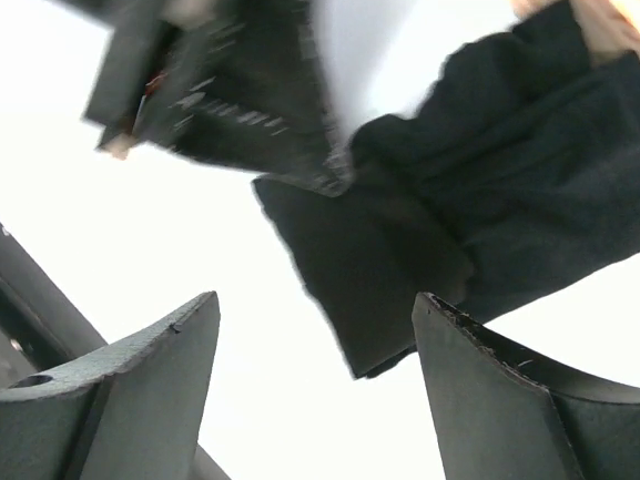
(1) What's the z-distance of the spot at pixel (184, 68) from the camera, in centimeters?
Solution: 12.1 centimeters
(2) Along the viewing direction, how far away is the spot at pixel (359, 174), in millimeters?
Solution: 196 millimeters
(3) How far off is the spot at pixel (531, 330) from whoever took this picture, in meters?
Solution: 0.206 meters
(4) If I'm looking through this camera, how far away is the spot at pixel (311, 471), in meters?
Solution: 0.224 meters
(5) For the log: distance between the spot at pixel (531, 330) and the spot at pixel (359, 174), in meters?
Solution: 0.112 meters
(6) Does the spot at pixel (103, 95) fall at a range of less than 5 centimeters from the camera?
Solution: no
